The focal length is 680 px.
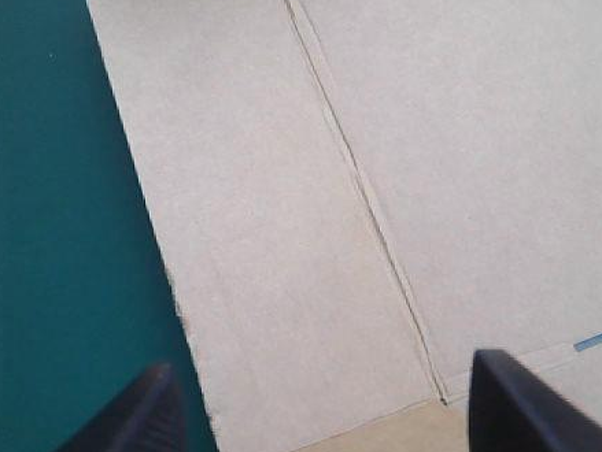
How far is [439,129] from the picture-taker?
32.8cm

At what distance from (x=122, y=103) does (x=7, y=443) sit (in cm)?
17.3

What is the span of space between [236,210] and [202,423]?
0.330ft

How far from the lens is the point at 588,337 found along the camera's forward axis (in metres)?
0.29

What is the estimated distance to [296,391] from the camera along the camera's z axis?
0.30 metres

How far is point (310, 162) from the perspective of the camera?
1.098 ft

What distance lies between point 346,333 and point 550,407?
0.21m

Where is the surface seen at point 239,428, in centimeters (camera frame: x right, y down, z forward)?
(-2.7, 8.7, 29.3)

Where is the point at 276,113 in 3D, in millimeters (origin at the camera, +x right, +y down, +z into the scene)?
(-13, -58, 346)

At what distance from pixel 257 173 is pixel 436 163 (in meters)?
0.09

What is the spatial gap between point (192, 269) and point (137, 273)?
1.21 inches

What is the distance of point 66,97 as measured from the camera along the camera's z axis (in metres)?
0.37

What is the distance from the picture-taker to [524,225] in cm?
30.7

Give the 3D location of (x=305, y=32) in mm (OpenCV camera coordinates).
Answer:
(2, -102, 358)

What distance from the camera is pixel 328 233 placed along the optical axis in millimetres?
322

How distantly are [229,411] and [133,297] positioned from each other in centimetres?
7.5

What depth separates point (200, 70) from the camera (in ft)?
1.18

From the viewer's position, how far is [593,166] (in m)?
0.31
